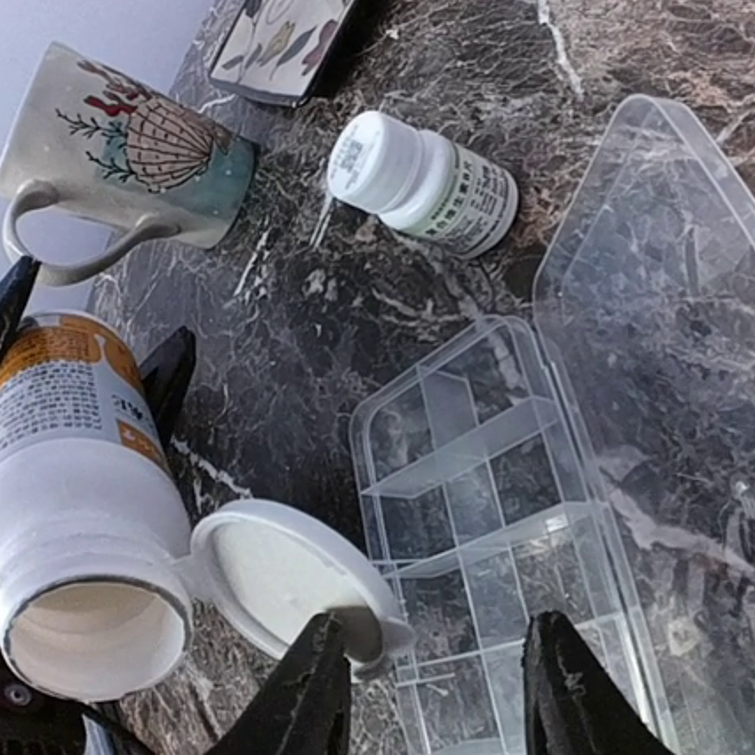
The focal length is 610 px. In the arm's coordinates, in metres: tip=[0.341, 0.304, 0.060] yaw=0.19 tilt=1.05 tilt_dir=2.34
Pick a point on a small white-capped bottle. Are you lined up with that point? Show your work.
Small white-capped bottle: at (429, 189)
Where the gripper would land if lowered straight down: (437, 639)
Error right in the image ≈ -0.018 m
Error up in the image ≈ 0.105 m
Image right, in the arm's axes = (cos(yaw), sin(yaw)) = (cos(0.19), sin(0.19)) = (0.982, 0.189)
Image up, in the arm's axes = (-sin(yaw), cos(yaw)) = (-0.189, 0.982)
Move = error right × image right + error up × image up = -0.018 × (0.982, 0.189) + 0.105 × (-0.189, 0.982) = (-0.038, 0.100) m
Target = tip + move = (0.341, 0.304) + (-0.038, 0.100) = (0.303, 0.404) m
Length of the move = √((-0.038)² + 0.100²) = 0.107 m
Lined up (within 0.02 m)? 0.107 ≥ 0.02, so no
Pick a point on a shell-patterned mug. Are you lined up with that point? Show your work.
Shell-patterned mug: at (101, 147)
Where the gripper would land if lowered straight down: (437, 639)
Error right in the image ≈ -0.197 m
Error up in the image ≈ 0.199 m
Image right, in the arm's axes = (cos(yaw), sin(yaw)) = (cos(0.19), sin(0.19)) = (0.982, 0.189)
Image up, in the arm's axes = (-sin(yaw), cos(yaw)) = (-0.189, 0.982)
Move = error right × image right + error up × image up = -0.197 × (0.982, 0.189) + 0.199 × (-0.189, 0.982) = (-0.231, 0.158) m
Target = tip + move = (0.341, 0.304) + (-0.231, 0.158) = (0.110, 0.462) m
Length of the move = √((-0.231)² + 0.158²) = 0.280 m
Lined up (within 0.02 m)? 0.280 ≥ 0.02, so no
